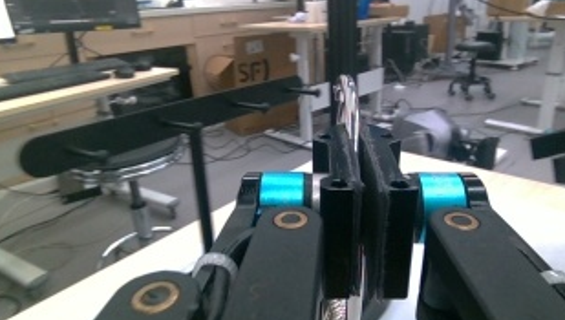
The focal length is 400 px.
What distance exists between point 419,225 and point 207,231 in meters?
0.29

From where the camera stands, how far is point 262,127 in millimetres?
2651

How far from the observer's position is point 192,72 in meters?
2.70

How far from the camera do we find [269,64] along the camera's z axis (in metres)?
2.55

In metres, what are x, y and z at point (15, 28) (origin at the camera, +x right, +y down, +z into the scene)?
(-0.950, -0.472, 1.485)

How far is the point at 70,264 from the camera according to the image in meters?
1.53

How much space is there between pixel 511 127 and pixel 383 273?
2748 mm

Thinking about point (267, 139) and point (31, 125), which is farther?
point (267, 139)

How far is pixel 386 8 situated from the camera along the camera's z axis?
240.7cm

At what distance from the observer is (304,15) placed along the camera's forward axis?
7.588 ft

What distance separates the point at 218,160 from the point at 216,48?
91.3 centimetres

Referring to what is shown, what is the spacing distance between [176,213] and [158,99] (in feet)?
3.95

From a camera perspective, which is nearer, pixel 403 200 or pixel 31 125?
pixel 403 200

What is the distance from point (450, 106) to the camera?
2.93 meters

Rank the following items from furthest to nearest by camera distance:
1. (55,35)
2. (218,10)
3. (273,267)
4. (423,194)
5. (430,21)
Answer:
(430,21), (218,10), (55,35), (423,194), (273,267)

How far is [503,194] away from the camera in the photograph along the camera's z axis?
52.8 centimetres

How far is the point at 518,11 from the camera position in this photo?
211.7cm

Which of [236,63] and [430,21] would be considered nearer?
[236,63]

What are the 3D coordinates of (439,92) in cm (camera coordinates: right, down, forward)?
(136.6, -58.7, 332.0)

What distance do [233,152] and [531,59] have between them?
11.642 feet

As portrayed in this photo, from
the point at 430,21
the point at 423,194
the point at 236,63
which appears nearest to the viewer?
the point at 423,194

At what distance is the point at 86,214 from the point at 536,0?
268.4 centimetres

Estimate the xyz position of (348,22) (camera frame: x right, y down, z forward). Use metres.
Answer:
(0.223, -0.463, 1.312)
